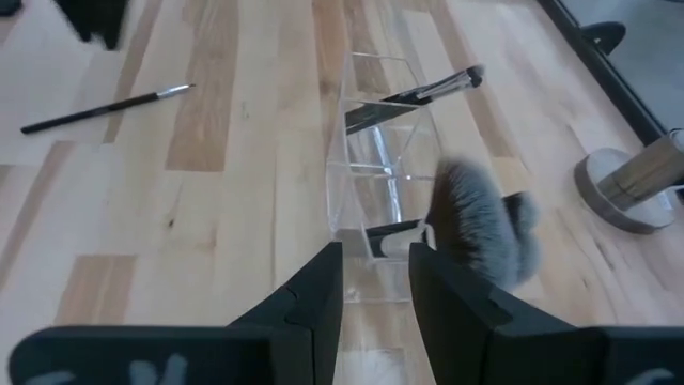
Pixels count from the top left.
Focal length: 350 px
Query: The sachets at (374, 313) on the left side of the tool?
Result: The camera can't see the sachets from here.
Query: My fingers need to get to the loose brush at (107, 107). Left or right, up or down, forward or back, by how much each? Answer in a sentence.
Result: Using the gripper's own axes, the move from the fingertips to the loose brush at (107, 107) is 21.9 centimetres to the left, 2.1 centimetres up and 21.5 centimetres forward.
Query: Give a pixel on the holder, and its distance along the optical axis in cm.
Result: (381, 160), 32.9 centimetres
